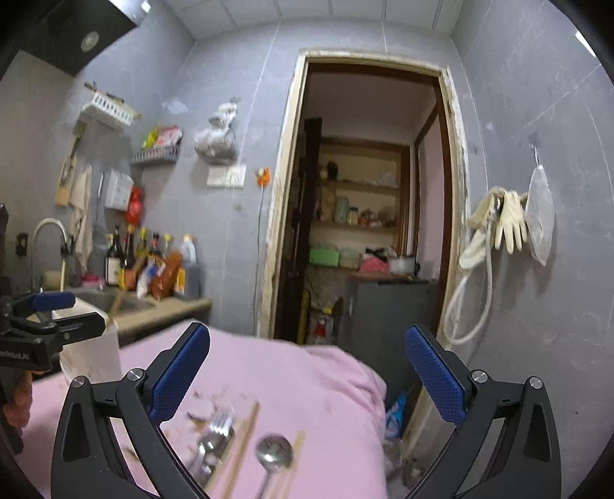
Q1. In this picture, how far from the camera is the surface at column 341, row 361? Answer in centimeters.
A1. 44.0

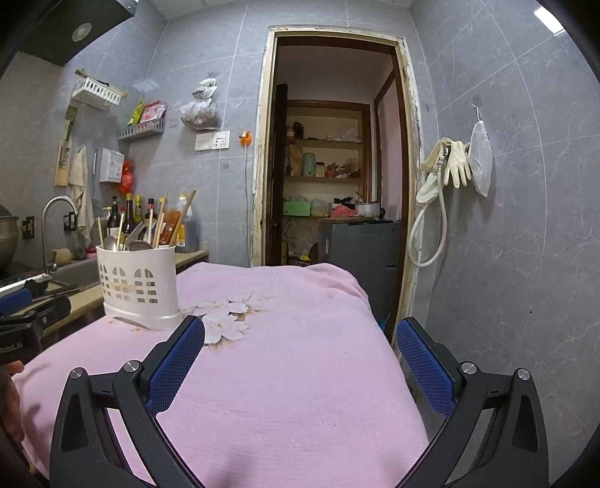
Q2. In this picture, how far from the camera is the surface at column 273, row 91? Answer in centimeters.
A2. 95.7

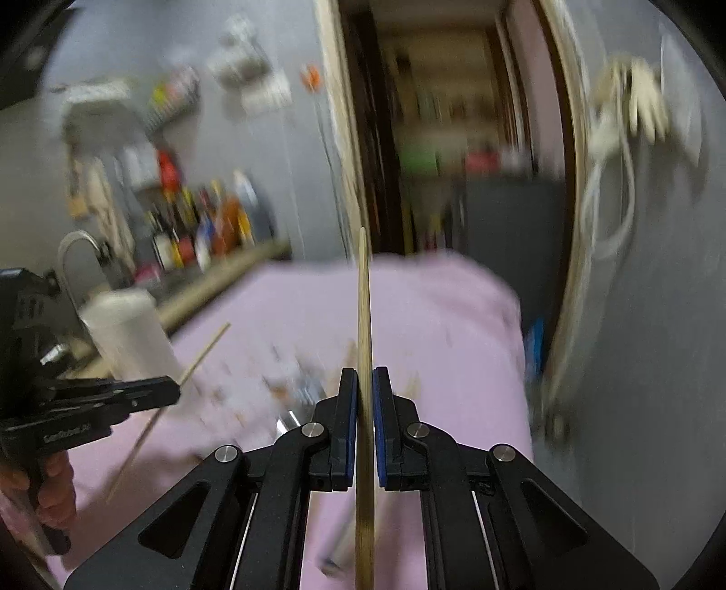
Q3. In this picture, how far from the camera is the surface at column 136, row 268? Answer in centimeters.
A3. 75.2

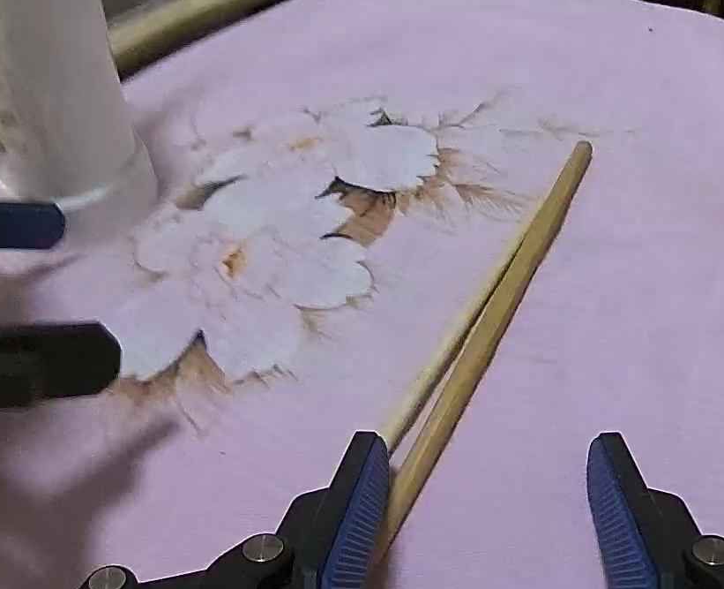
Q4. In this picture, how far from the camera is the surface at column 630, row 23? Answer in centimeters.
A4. 30.2

